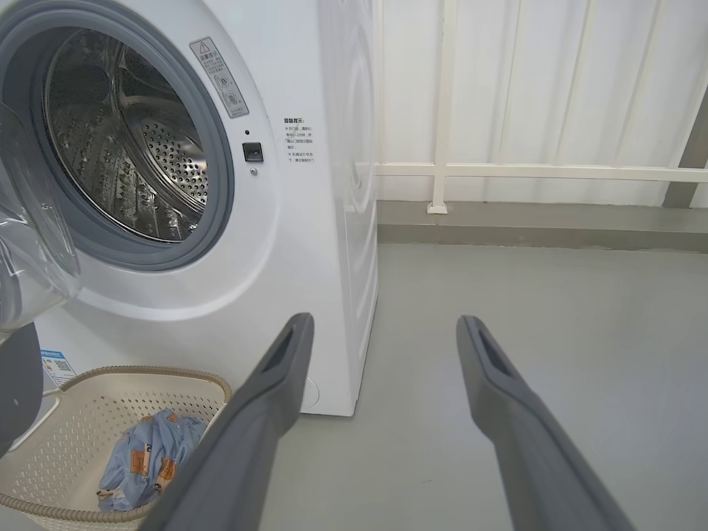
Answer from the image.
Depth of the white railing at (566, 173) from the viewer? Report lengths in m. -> 1.091 m
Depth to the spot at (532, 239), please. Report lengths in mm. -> 1115 mm
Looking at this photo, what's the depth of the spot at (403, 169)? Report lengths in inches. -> 46.0 in
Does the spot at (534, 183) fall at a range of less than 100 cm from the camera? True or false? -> false
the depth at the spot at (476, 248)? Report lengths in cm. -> 114.5 cm
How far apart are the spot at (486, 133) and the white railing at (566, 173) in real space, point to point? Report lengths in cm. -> 27.4 cm
